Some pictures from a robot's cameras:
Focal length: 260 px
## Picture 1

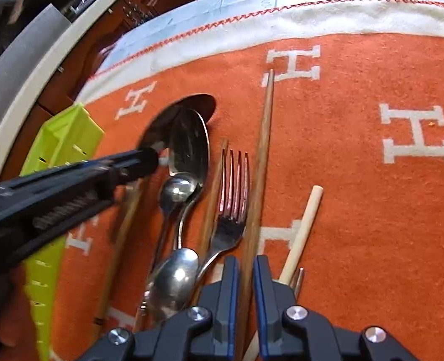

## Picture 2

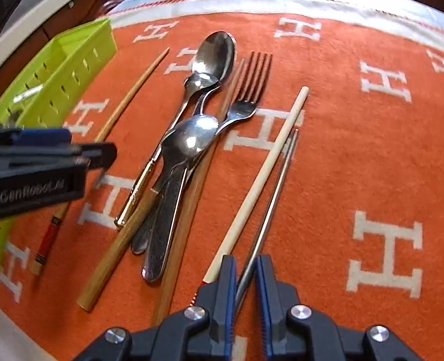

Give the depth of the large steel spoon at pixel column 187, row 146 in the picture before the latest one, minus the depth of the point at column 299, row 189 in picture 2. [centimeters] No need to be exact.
3 cm.
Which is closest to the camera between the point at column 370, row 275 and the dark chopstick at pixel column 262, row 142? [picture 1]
The point at column 370, row 275.
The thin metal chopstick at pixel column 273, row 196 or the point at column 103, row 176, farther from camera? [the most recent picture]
The point at column 103, row 176.
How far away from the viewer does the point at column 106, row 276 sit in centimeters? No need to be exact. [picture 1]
18 cm.
